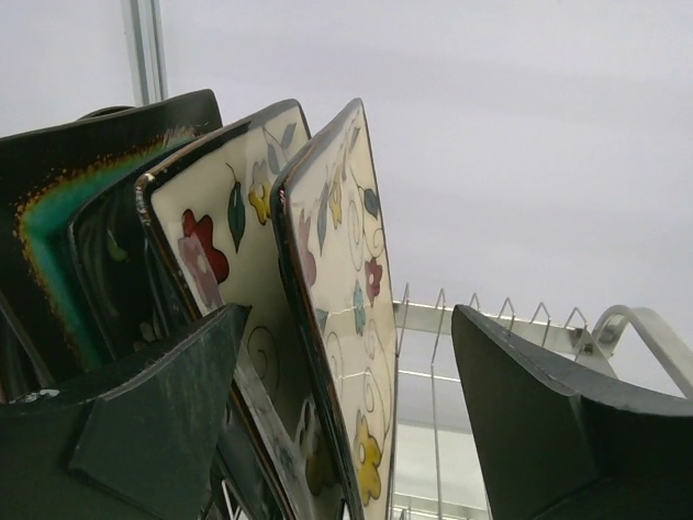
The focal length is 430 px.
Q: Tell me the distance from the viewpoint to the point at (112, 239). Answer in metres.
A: 0.181 metres
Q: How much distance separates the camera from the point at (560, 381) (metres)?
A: 0.081 metres
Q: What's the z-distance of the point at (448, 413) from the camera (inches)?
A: 28.5 inches
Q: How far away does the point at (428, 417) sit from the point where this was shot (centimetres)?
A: 73.3 centimetres
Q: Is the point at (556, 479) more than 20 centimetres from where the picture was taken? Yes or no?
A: No
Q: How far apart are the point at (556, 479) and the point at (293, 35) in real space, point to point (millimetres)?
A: 530 millimetres
